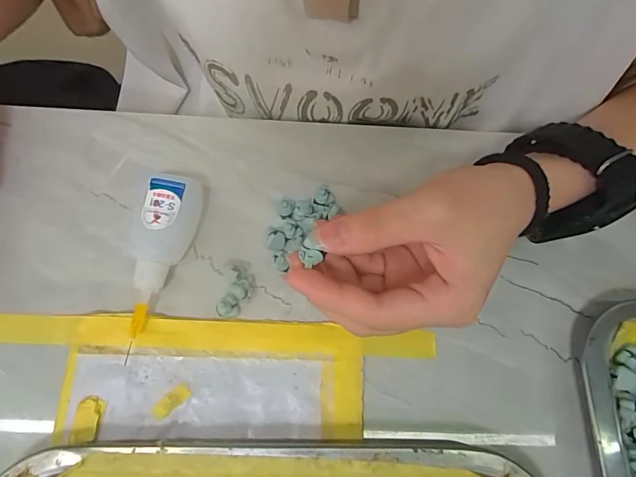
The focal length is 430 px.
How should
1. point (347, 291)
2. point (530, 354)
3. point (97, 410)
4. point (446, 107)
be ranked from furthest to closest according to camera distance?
point (446, 107) > point (530, 354) > point (97, 410) > point (347, 291)

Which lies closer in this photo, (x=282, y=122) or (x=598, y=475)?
(x=598, y=475)

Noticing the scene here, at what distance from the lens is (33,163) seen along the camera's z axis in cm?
26.7

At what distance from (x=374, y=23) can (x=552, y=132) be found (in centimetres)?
10.8

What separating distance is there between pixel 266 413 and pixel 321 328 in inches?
2.04

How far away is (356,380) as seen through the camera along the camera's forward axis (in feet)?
0.751

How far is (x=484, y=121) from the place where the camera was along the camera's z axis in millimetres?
298

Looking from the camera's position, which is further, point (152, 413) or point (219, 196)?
point (219, 196)

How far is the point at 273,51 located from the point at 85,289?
17.2cm

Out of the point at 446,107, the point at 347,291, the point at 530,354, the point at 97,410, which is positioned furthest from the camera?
the point at 446,107

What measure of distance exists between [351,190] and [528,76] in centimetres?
12.9

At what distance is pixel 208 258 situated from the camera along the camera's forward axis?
0.823ft

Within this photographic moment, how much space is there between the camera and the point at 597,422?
0.212m

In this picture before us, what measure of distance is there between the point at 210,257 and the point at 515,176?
0.550 ft

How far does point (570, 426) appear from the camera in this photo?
234mm

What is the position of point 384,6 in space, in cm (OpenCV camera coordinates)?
(3.2, -11.1, 20.5)

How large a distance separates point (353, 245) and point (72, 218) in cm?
17.6

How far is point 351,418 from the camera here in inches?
8.79

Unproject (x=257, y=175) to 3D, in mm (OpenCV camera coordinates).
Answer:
(-38, -40, 270)

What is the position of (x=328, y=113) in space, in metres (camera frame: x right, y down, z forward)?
(0.007, -0.080, 0.277)

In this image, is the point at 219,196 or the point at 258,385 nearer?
the point at 258,385

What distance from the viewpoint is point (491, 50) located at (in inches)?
9.03

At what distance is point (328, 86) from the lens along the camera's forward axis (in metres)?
0.253
